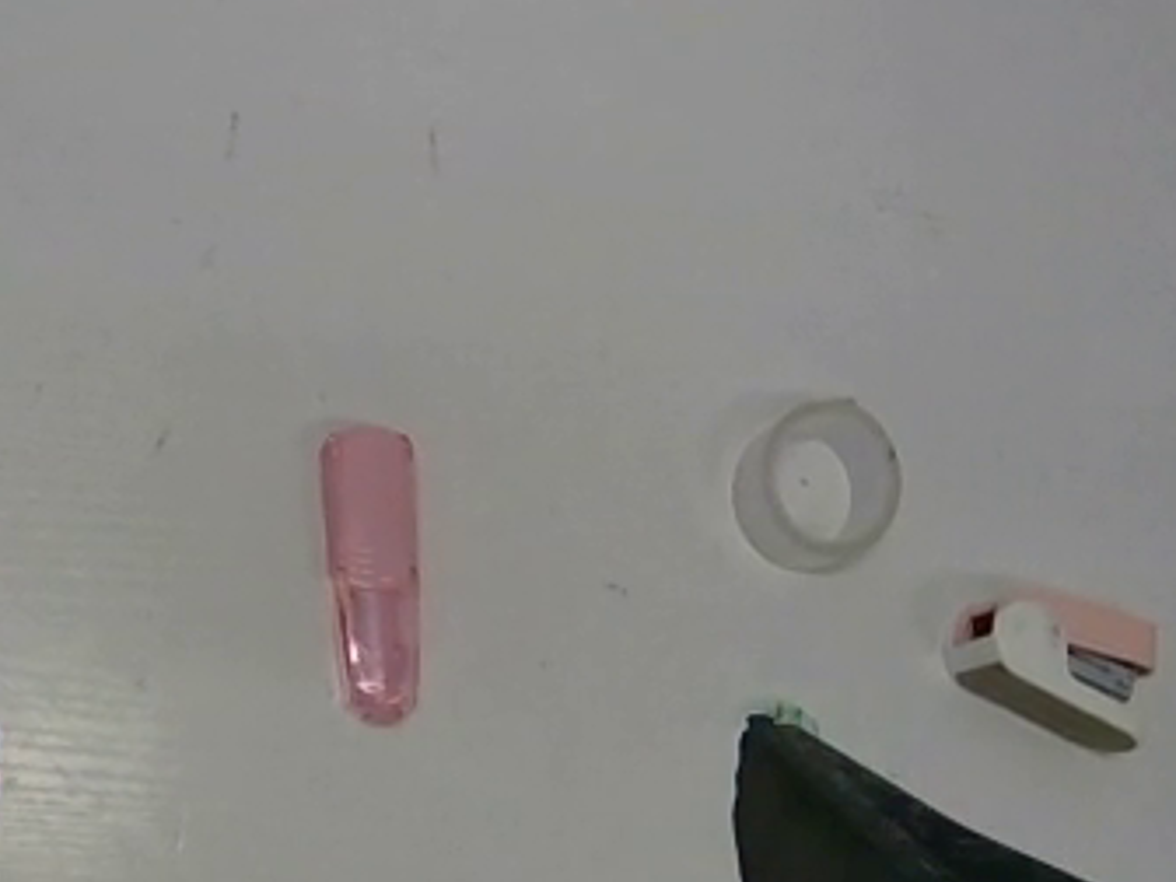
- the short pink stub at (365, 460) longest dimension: 85 millimetres
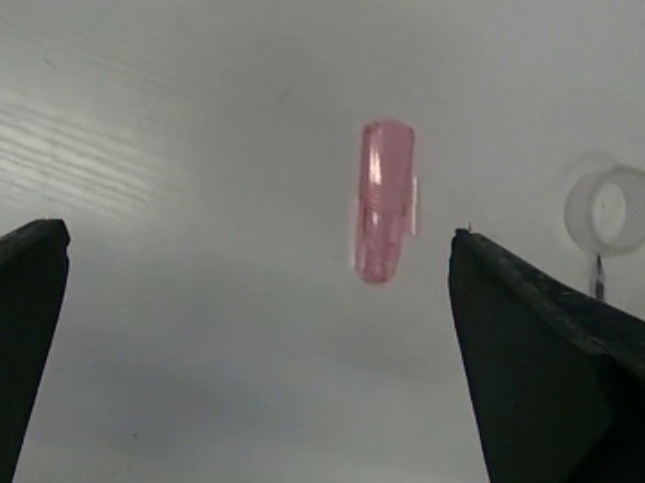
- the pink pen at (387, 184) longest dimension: 85 millimetres
